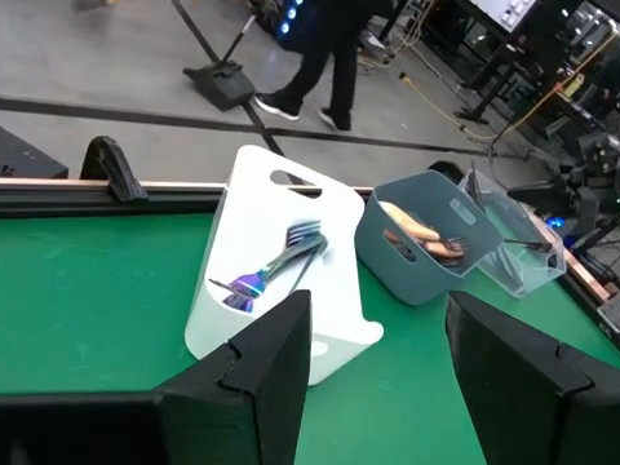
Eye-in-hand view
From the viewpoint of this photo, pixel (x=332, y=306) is 0.4 meters away.
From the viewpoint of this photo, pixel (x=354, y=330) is 0.3 meters away.
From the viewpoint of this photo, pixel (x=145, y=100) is 2.0 meters away.
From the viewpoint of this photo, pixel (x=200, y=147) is 2.0 meters away.
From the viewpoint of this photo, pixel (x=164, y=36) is 2.5 meters away.
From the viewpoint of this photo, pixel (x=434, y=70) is 5.2 meters away.
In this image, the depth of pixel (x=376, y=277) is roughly 0.5 meters.
